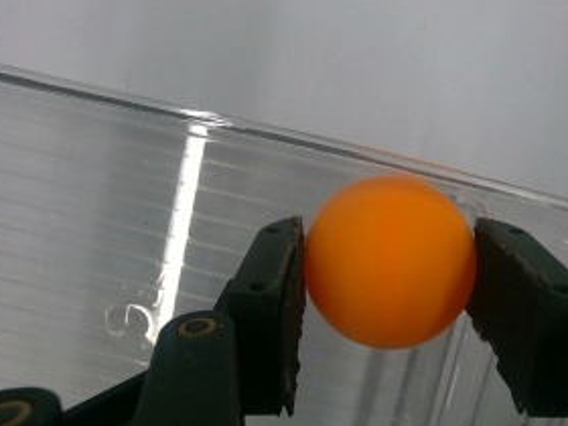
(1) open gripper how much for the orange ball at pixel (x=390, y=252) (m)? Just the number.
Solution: 0.034
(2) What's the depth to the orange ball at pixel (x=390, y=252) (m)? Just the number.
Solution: 0.081
